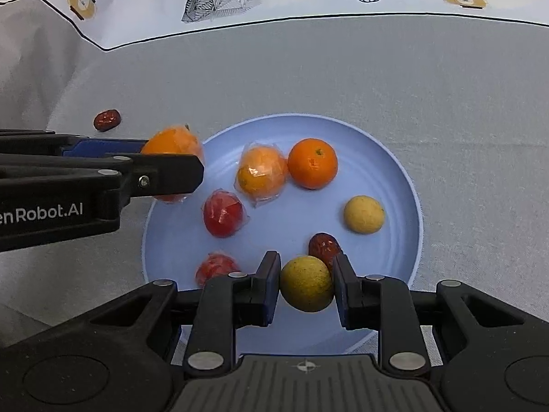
<question>Would a hand coming straight in from the right edge of the frame pass the yellow fruit @ column 306, row 284's horizontal position before reaching the wrinkled dark red date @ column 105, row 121's?</question>
<answer>yes</answer>
<question>Someone named the side of the wrinkled dark red date that the orange @ column 311, row 160 is on and got it right. Which side did they name, right or left?</question>
<answer>right</answer>
<question>If the wrinkled dark red date and the yellow fruit @ column 306, row 284 were towed in a line straight toward the camera, would the wrinkled dark red date be in front?</question>
<answer>no</answer>
<question>Suppose the orange @ column 311, row 160 and the yellow fruit @ column 306, row 284 were shifted, keeping their distances from the camera, so it looked straight through both. Which would be at the back, the yellow fruit @ column 306, row 284 or the orange @ column 311, row 160?</question>
<answer>the orange</answer>
